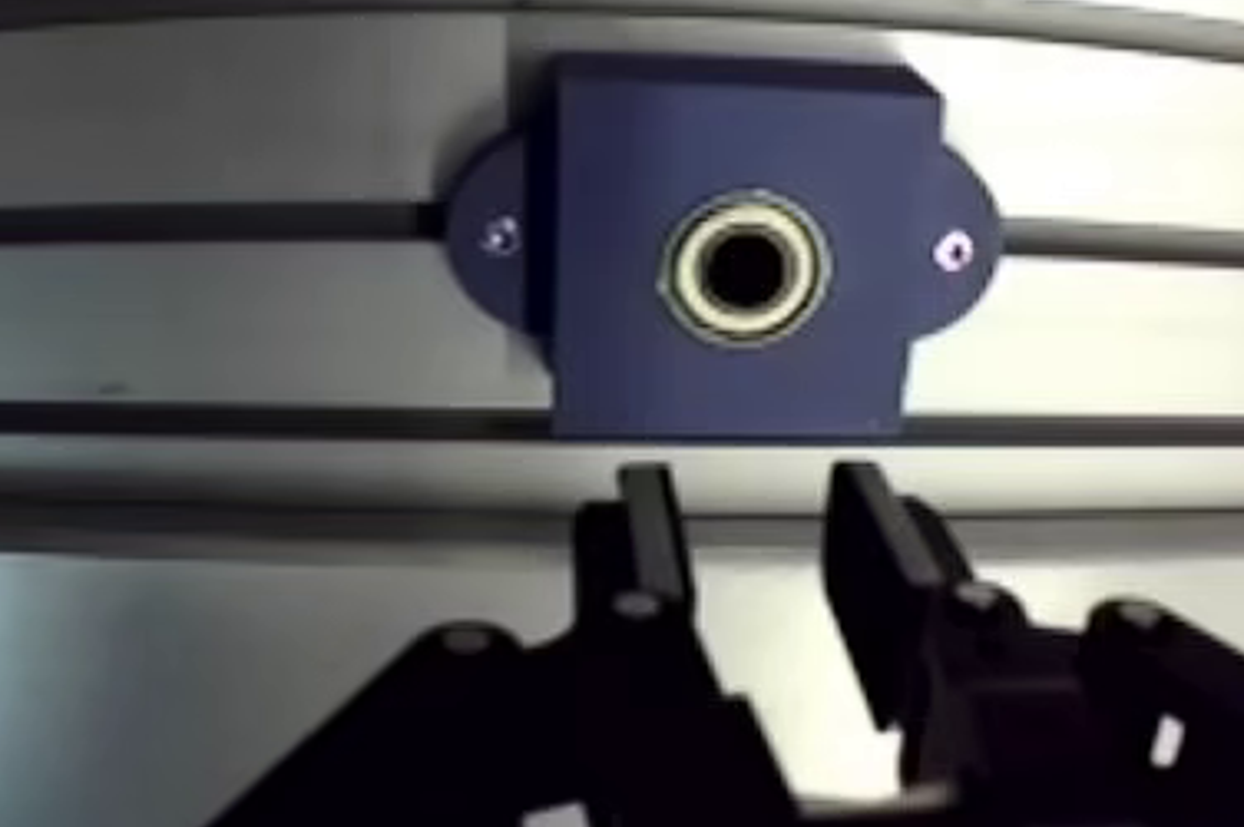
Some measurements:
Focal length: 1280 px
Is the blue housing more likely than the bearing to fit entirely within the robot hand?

no

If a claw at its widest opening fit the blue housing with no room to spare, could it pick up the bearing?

yes

